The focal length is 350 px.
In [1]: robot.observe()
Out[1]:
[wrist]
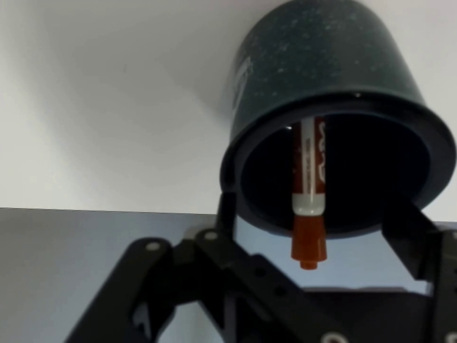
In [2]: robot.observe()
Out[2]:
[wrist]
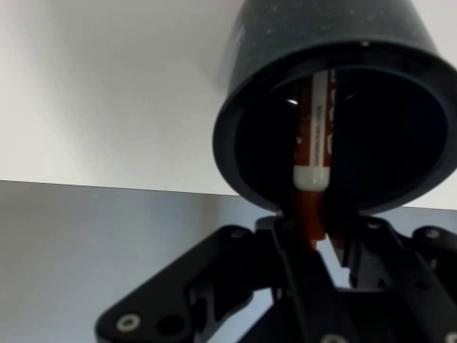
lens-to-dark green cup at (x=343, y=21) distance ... 11.1 centimetres
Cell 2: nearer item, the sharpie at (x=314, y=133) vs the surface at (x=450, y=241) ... The surface at (x=450, y=241)
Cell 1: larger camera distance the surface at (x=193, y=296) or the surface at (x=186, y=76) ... The surface at (x=186, y=76)
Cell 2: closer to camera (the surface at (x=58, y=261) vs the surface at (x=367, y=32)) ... The surface at (x=367, y=32)
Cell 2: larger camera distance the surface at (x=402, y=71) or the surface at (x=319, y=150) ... The surface at (x=319, y=150)
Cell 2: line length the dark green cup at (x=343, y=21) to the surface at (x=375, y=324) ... 9.0 centimetres
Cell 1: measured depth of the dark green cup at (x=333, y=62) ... 13.0 centimetres
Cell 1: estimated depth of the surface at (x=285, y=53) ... 14.7 centimetres
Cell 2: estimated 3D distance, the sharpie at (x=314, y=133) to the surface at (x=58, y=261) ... 89.4 centimetres
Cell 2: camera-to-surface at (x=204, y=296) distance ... 10.0 centimetres
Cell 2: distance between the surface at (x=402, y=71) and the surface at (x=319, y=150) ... 5.0 centimetres
